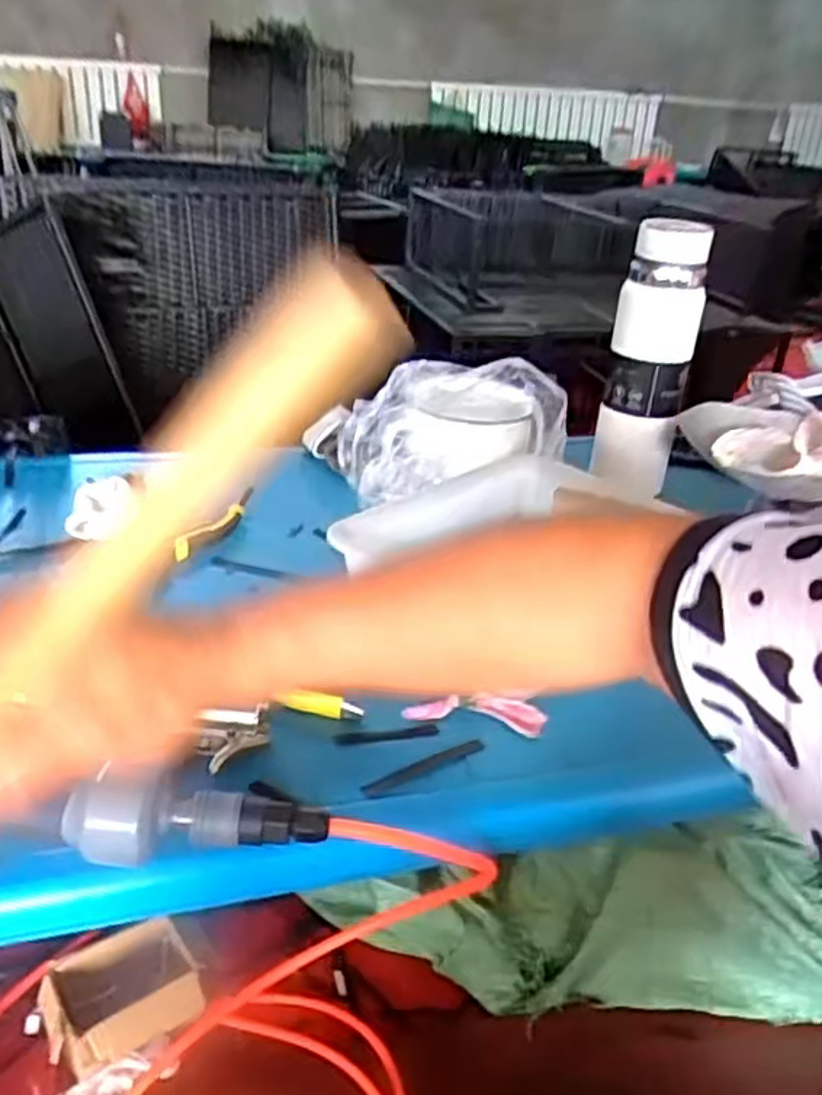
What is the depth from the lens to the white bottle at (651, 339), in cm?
89.0
